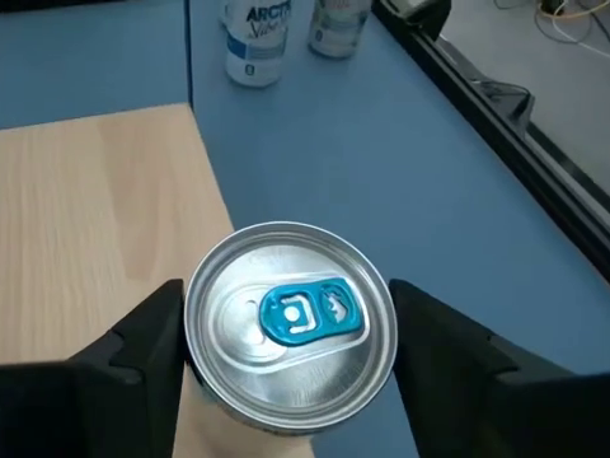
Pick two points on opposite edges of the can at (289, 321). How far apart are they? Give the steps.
True span ≈ 5.0 cm
Opposite edges: (281, 221), (299, 434)
Apparent span = sqrt((299 - 281)^2 + (434 - 221)^2) = 214 px
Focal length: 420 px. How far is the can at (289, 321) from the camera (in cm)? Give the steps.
Depth = focal length * true span / apparent span = 420 * 5.0 / 214 = 9.8 cm
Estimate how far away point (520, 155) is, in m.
0.374
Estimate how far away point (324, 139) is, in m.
0.380
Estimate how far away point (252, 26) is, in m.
0.355
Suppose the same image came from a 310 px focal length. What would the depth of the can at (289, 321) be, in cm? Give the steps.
Depth = focal length * true span / apparent span = 310 * 5.0 / 214 = 7.2 cm
